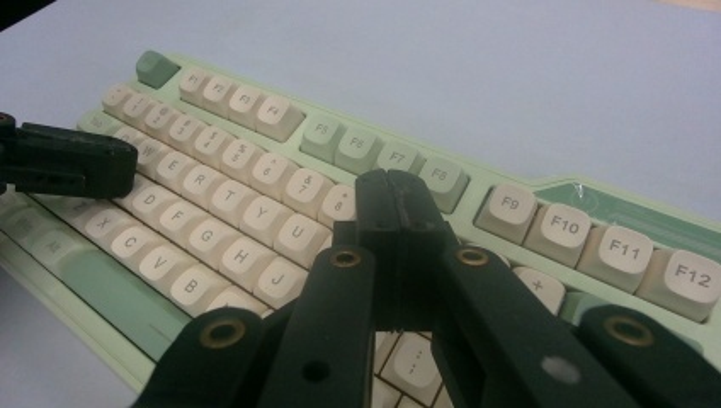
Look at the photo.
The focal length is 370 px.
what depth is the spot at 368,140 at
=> Roughly 15.7cm from the viewpoint.
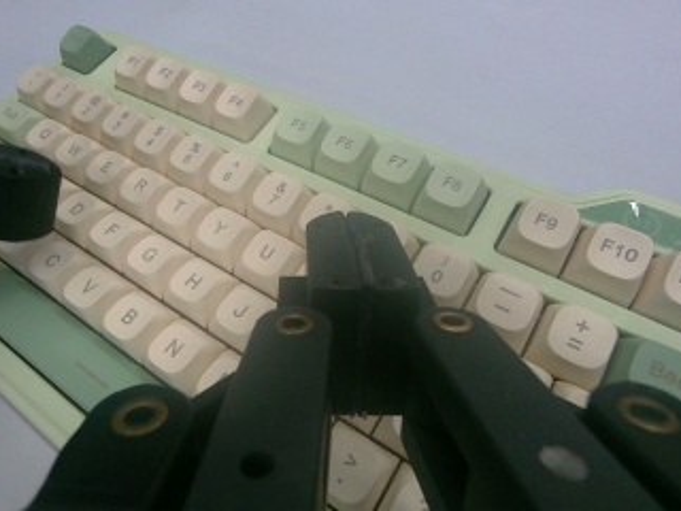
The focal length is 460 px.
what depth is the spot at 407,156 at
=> Roughly 14.7cm from the viewpoint.
